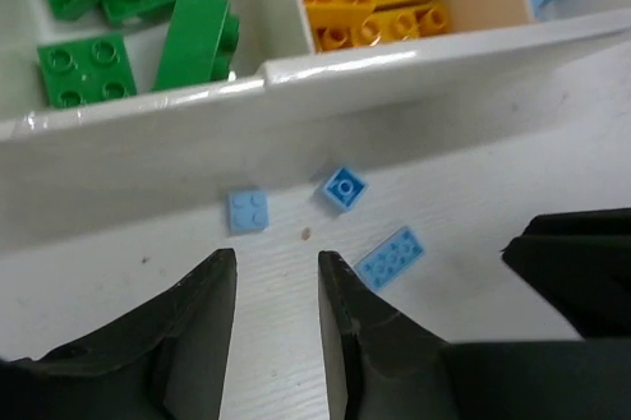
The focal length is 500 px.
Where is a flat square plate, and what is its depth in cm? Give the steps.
Pixel: (248, 210)
Opposite edges: (246, 190), (249, 232)
Size in pixels = √((249 − 246)² + (232 − 190)²) = 42 px
Real size ≈ 1.8 cm
Distance from the camera = focal length × real size ÷ size in pixels = 500 × 1.8 ÷ 42 = 21.4 cm
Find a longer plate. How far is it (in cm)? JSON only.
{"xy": [391, 255], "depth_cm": 23.1}
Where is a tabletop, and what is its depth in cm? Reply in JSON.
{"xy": [32, 277], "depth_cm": 19.6}
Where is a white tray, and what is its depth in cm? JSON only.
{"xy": [428, 58], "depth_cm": 14.0}
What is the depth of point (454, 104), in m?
0.25
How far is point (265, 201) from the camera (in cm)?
21.8
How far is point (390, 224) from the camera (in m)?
0.23
